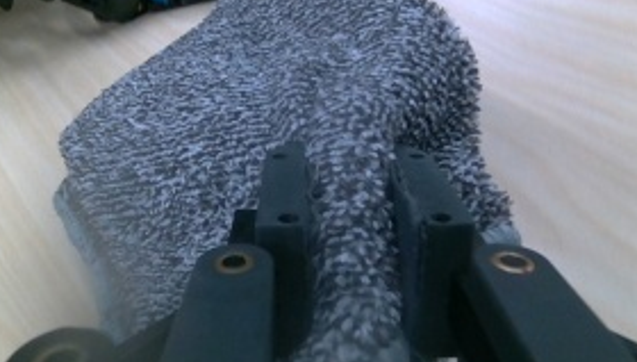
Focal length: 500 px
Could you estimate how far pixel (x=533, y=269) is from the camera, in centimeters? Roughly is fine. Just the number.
7
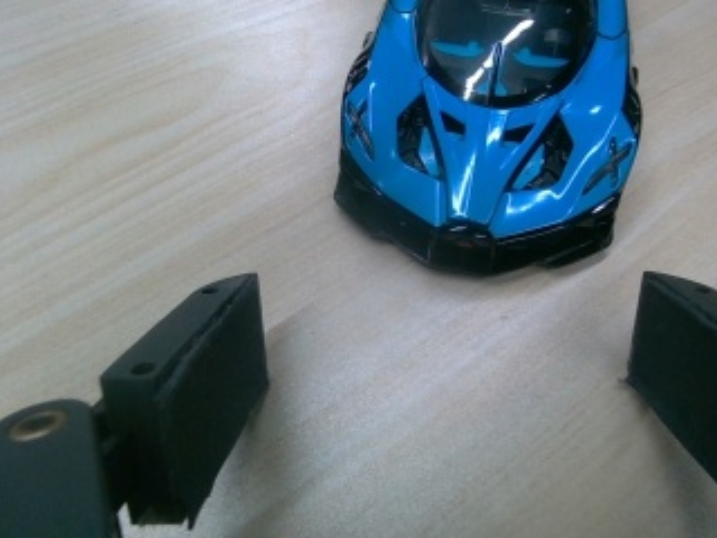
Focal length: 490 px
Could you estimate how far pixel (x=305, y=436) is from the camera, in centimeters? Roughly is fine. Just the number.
10
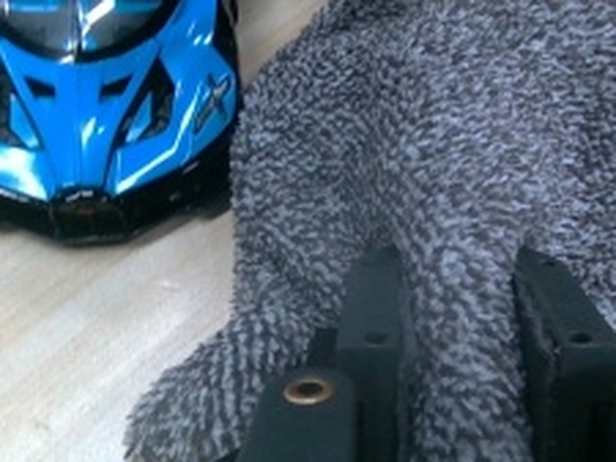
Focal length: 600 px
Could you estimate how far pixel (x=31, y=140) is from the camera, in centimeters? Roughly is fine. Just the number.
13
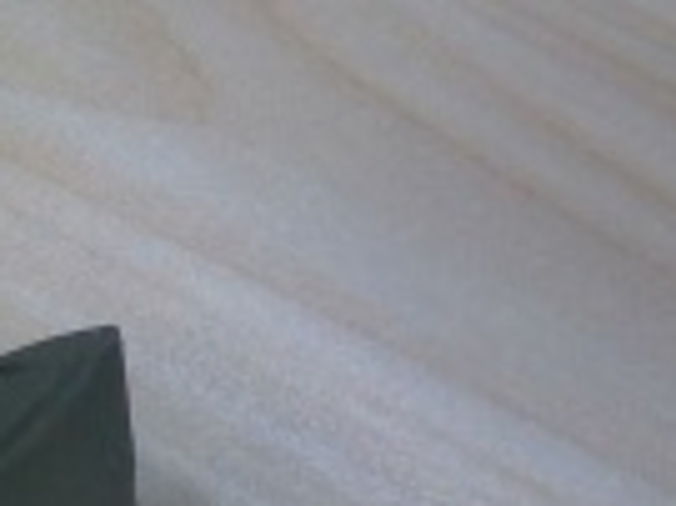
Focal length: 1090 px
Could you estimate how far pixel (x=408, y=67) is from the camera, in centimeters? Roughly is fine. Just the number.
13
